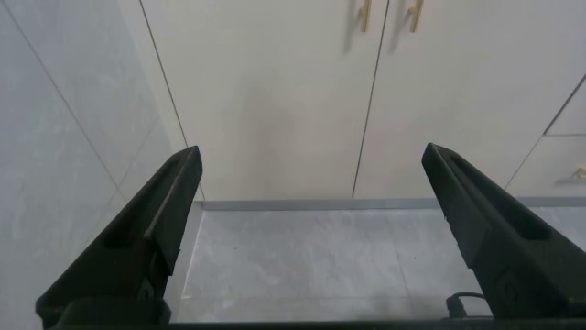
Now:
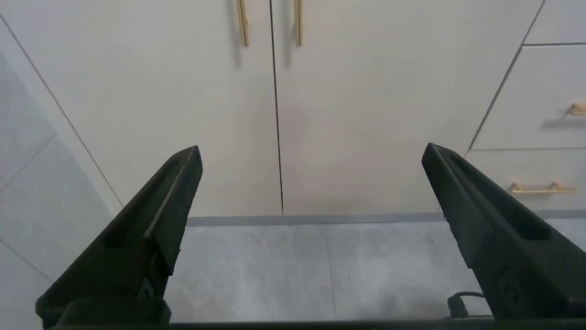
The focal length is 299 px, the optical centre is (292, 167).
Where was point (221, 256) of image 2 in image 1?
[290, 240]
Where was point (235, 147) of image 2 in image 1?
[326, 132]
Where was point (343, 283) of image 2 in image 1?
[409, 264]
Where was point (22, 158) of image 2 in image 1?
[142, 139]
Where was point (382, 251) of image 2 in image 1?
[440, 235]
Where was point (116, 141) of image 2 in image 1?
[215, 126]
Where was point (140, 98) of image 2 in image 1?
[250, 85]
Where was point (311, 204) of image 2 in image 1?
[380, 189]
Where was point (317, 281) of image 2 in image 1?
[384, 262]
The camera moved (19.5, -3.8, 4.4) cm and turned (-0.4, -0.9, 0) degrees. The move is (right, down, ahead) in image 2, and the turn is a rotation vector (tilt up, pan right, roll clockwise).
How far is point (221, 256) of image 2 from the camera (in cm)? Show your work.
Same point in image 1: (290, 240)
Lens distortion: small
Corrected for the turn = (290, 240) rotated by (0.4, 0.9, 0) degrees = (295, 238)
Shift in x = 295 − 221 = 74 px
Pixels from centre = 295 − 292 = 3 px
Depth = (focal length × move right − pixels from centre × move ahead) ÷ shift = (299 × 19.5 − 3 × 4.4) ÷ 74 = (5830.5 − 13.2) ÷ 74 = 5817.3 ÷ 74 = 78.6 cm
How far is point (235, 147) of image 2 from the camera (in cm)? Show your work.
Same point in image 1: (326, 132)
Lens distortion: small
Corrected for the turn = (326, 132) rotated by (0.4, 0.9, 0) degrees = (331, 130)
Shift in x = 331 − 235 = 96 px
Pixels from centre = 331 − 292 = 39 px
Depth = (focal length × move right − pixels from centre × move ahead) ÷ shift = (299 × 19.5 − 39 × 4.4) ÷ 96 = (5830.5 − 171.6) ÷ 96 = 5658.9 ÷ 96 = 58.9 cm
